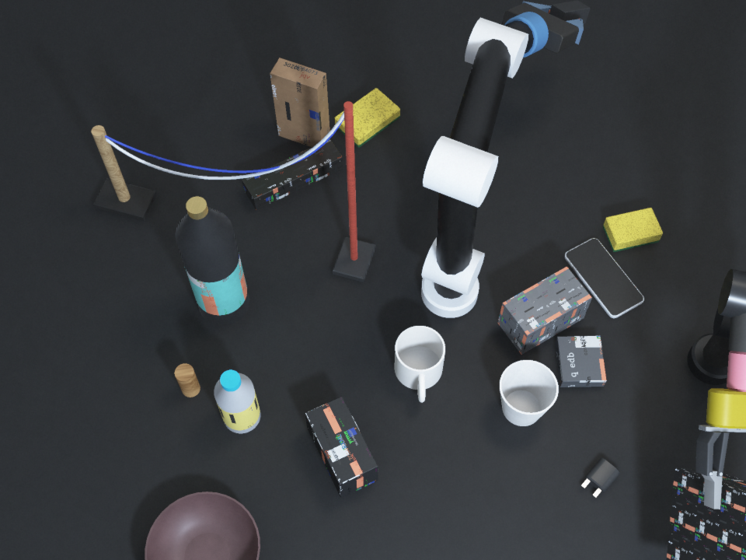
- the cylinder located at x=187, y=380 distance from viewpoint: 5.3 feet
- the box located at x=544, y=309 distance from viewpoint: 5.4 feet
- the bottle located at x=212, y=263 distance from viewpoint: 5.1 feet
